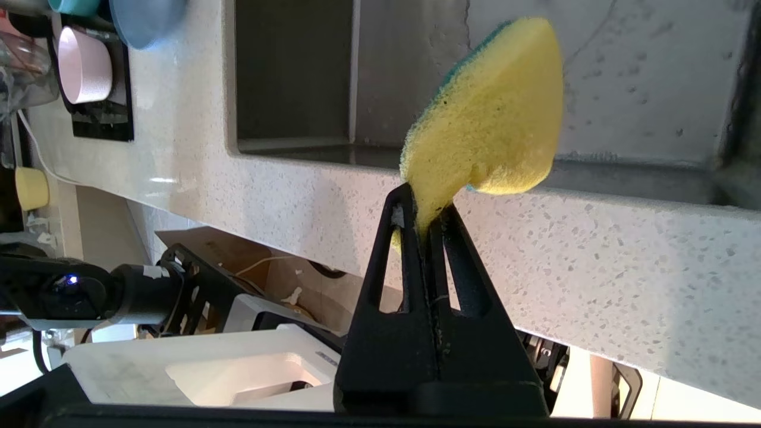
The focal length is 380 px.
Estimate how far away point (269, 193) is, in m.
0.439
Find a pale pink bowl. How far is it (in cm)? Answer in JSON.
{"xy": [85, 70], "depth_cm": 61.7}
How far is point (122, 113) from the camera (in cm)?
64.9
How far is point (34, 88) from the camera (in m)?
0.850
